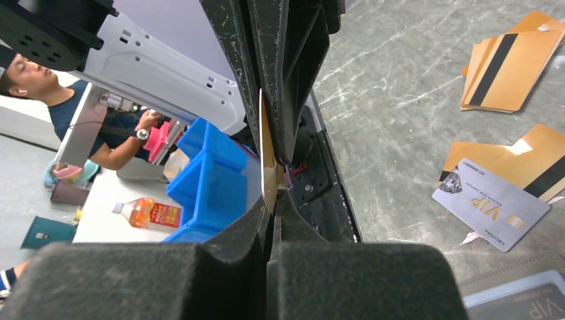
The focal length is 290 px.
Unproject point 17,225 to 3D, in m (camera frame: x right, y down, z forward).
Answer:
(-2.126, 0.521, 2.252)

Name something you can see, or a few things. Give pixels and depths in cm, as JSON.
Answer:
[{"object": "silver card", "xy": [490, 203], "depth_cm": 27.1}]

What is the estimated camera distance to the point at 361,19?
0.54 m

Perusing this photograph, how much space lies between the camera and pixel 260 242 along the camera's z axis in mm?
80

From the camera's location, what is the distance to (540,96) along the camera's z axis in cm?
27.2

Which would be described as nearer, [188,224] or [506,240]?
[506,240]

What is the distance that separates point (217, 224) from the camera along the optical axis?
21.48 inches

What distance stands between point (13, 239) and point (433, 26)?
301.4cm

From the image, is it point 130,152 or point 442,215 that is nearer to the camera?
point 442,215

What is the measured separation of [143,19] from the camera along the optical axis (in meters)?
0.58

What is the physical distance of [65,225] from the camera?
2286 mm

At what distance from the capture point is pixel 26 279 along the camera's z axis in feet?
0.10

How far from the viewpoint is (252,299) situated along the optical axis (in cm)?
5.7

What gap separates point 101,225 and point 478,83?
273.7 centimetres

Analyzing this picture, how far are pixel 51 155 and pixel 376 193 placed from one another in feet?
10.91

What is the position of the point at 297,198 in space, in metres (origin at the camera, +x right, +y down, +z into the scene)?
(0.016, 0.066, 0.485)

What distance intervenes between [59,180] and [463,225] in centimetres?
319.7

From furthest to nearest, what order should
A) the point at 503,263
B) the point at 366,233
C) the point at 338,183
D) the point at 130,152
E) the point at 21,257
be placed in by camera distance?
the point at 21,257, the point at 130,152, the point at 338,183, the point at 366,233, the point at 503,263
